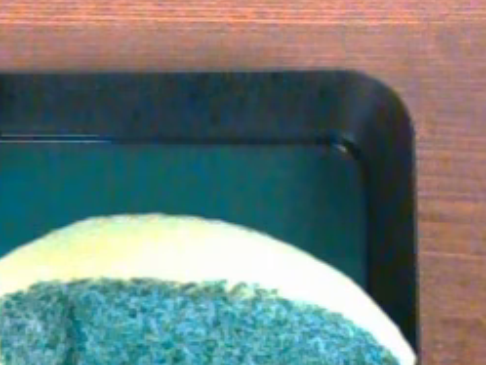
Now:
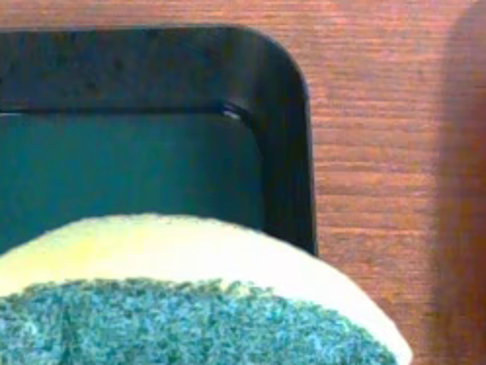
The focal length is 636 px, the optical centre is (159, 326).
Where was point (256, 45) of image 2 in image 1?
[367, 86]
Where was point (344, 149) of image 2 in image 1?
[443, 180]
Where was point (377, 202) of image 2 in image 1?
[474, 229]
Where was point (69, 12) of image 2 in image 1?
[195, 53]
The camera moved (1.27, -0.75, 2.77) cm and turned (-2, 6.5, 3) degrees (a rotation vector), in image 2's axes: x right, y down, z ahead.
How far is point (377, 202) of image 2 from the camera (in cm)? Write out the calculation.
In image 1: (474, 229)
Lens distortion: small
Corrected for the turn = (474, 229) rotated by (2, -6.5, -3) degrees = (384, 197)
Shift in x = 384 - 377 = 7 px, too small to triangulate
Depth by eye: about 22.5 cm
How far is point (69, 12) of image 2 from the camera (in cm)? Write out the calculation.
In image 1: (195, 53)
Lens distortion: small
Corrected for the turn = (195, 53) rotated by (2, -6.5, -3) degrees = (108, 26)
Shift in x = 108 - 69 = 39 px
Pixels from centre = 108 - 159 = -51 px
Depth = (focal length * move right - pixels from centre * move ahead) / shift = (636 * 1.27 - (-51) * 2.77) / 39 = (807.72 - (-141.27)) / 39 = 948.99 / 39 = 24.3 cm
